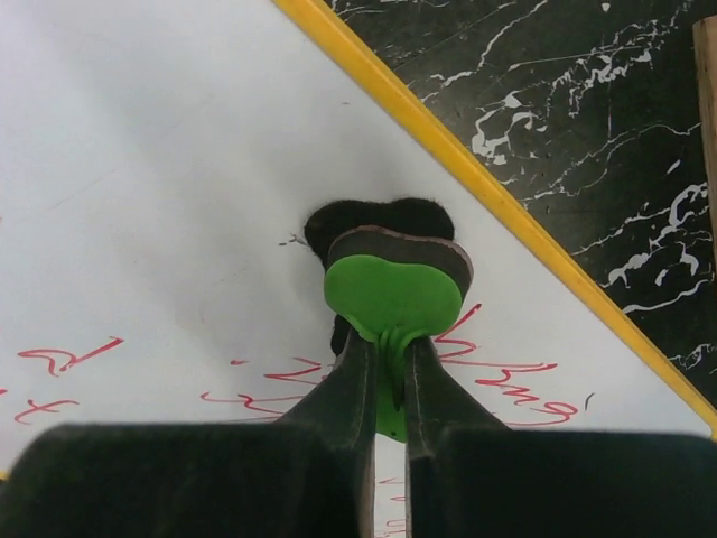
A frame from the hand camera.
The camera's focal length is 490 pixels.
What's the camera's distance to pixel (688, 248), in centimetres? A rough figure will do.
29 centimetres.
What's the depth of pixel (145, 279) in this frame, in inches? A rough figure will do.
6 inches.
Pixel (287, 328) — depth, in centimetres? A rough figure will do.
16 centimetres.
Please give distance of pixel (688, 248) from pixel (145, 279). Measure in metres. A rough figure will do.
0.31 metres.
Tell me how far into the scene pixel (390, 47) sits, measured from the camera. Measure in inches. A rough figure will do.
11 inches.
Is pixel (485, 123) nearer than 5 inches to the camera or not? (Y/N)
N.
